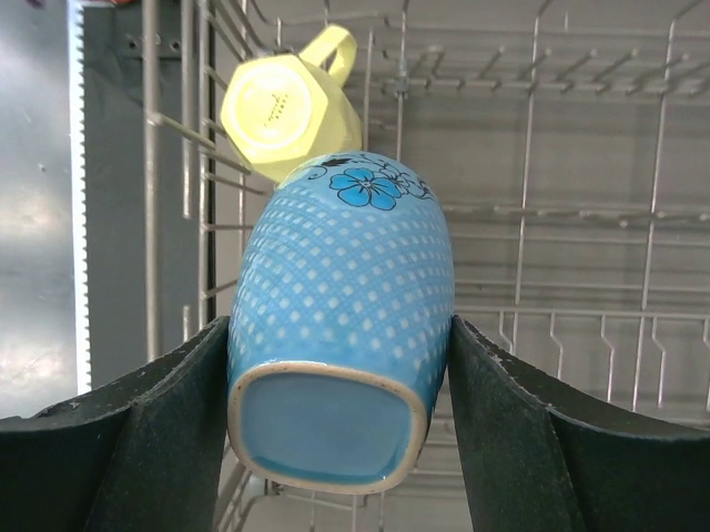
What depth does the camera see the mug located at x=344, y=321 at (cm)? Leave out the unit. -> 10.5
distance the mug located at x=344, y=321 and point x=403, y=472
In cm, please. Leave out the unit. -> 4.5
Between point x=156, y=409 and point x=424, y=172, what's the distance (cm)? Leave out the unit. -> 34.9
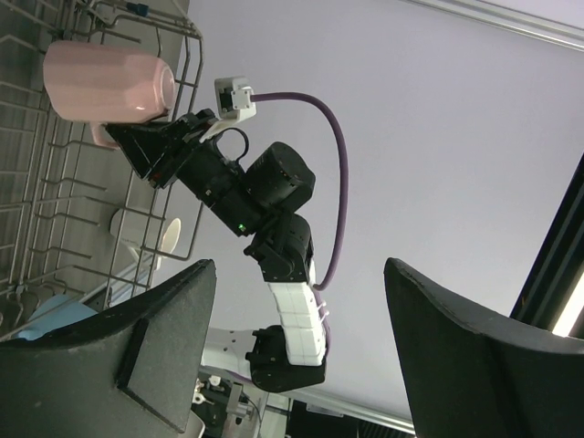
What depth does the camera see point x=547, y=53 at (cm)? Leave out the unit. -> 76.5
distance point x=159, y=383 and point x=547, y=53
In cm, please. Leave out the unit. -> 97.5
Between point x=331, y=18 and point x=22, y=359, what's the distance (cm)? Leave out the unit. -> 86.7
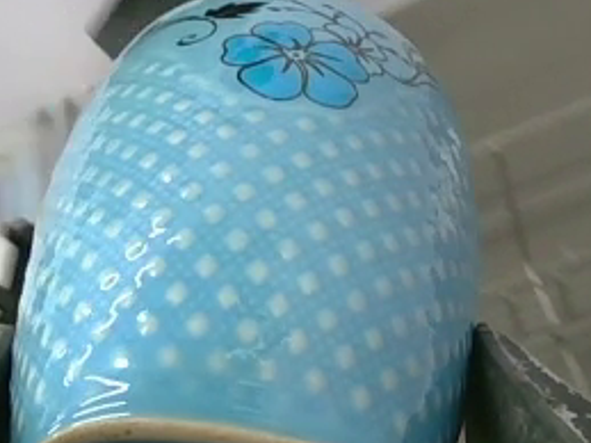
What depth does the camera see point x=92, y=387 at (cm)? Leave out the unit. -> 10.1
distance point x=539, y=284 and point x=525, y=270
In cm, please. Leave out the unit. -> 1.5
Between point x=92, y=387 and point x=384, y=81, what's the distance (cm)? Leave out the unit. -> 7.3
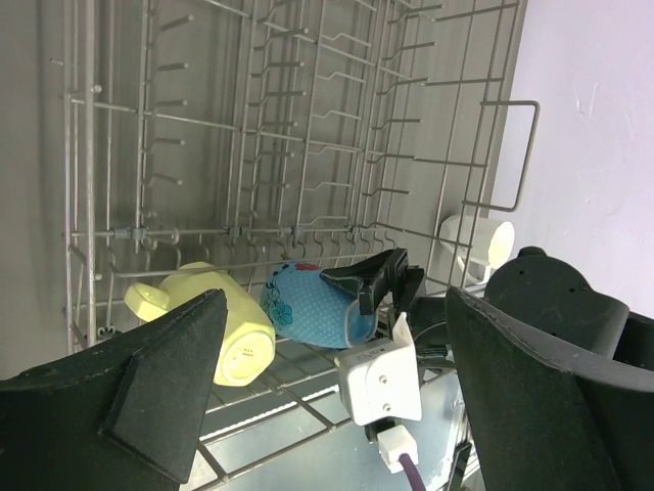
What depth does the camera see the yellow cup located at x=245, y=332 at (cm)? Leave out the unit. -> 32.2
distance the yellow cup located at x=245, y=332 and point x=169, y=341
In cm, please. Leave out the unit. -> 22.8
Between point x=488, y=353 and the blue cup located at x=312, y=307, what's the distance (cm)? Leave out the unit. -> 28.4
